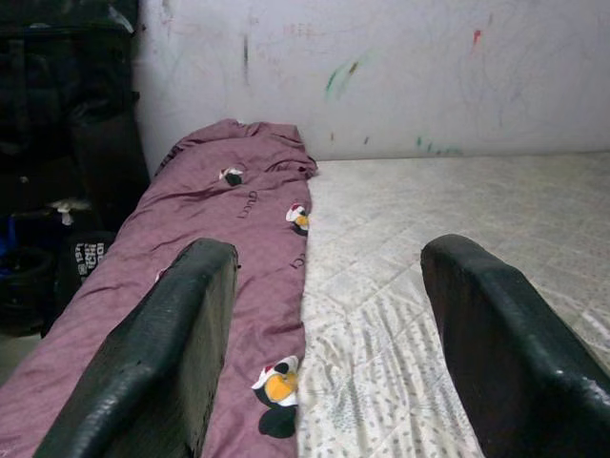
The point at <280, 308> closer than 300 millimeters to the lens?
nope
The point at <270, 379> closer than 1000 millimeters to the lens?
yep
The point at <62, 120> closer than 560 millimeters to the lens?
nope
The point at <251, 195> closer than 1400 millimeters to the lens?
yep
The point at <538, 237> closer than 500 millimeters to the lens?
nope
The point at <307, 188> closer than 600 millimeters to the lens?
nope
